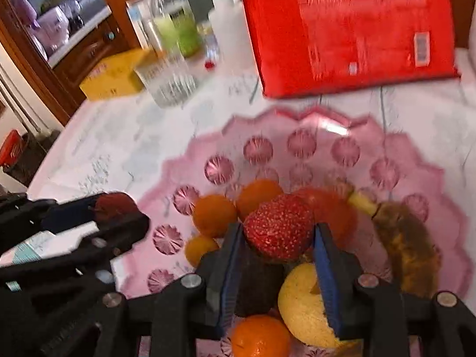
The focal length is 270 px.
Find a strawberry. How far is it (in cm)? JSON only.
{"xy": [278, 229], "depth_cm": 11.0}
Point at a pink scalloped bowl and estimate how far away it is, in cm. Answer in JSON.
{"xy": [317, 146], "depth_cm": 25.8}
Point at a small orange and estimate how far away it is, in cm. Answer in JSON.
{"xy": [261, 341], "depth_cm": 15.0}
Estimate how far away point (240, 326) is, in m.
0.16
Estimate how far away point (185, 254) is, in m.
0.22
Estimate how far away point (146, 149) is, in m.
0.36
